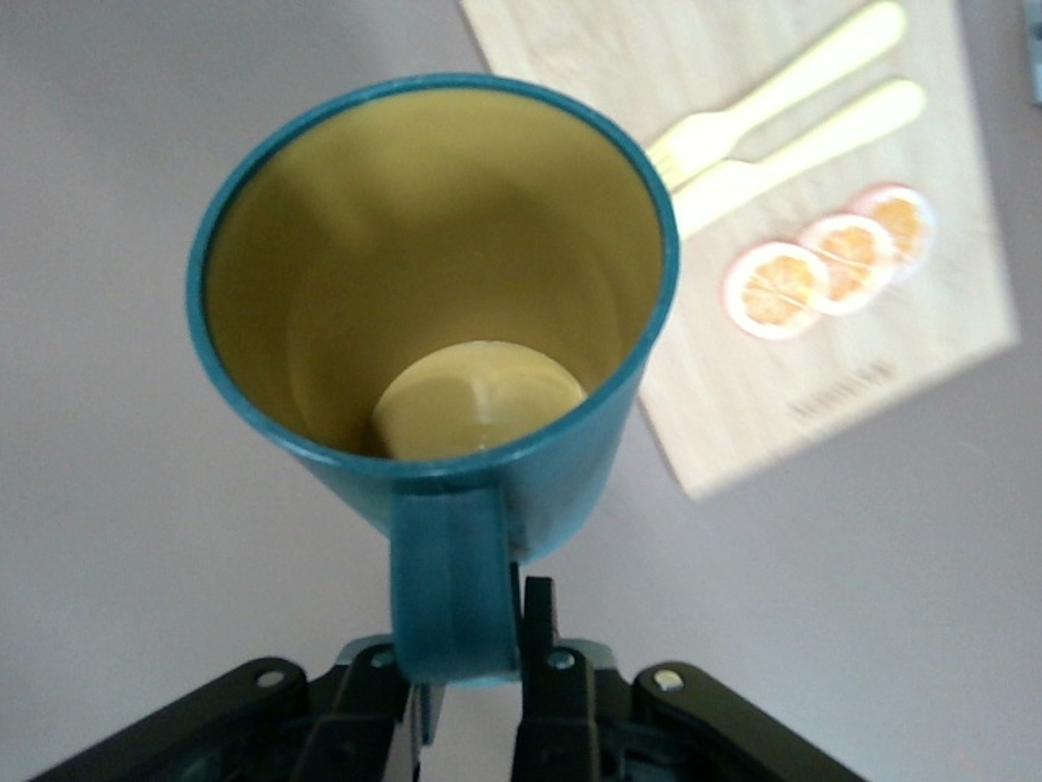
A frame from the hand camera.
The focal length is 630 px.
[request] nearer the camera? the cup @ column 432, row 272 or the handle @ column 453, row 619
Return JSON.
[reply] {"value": "handle"}
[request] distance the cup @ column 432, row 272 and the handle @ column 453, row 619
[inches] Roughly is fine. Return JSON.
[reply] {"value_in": 4}
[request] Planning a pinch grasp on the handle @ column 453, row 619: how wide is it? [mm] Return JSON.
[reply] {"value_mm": 18}
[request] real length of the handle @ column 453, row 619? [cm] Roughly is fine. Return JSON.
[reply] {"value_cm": 3}
